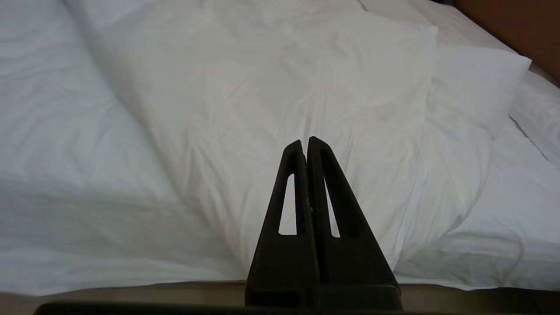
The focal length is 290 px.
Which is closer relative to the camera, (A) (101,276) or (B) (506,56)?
(A) (101,276)

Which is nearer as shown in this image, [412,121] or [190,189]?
[190,189]

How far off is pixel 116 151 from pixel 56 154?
7.3 cm

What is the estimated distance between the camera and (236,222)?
1.307 feet

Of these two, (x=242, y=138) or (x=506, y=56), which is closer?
(x=242, y=138)

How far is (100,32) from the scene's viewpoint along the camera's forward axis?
1.656 ft

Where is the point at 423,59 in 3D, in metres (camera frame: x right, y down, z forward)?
(0.378, -0.267, 0.746)

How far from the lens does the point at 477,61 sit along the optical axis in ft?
2.543

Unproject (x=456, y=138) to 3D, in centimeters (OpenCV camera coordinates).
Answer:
(39.8, -5.1, 63.9)

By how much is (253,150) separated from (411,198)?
0.997 feet

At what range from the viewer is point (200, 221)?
1.482 ft

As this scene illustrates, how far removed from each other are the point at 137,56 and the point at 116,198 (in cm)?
25.4

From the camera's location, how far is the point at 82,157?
0.400 meters

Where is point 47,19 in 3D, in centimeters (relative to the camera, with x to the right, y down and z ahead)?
(-43.0, -26.3, 52.2)

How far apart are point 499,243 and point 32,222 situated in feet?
2.979

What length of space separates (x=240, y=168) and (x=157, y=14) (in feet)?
1.283

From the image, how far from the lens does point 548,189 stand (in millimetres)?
790

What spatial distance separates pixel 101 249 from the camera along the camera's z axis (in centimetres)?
49.8

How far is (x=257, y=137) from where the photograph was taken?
425mm

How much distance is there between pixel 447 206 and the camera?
54.2 cm

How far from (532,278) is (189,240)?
91.8 cm
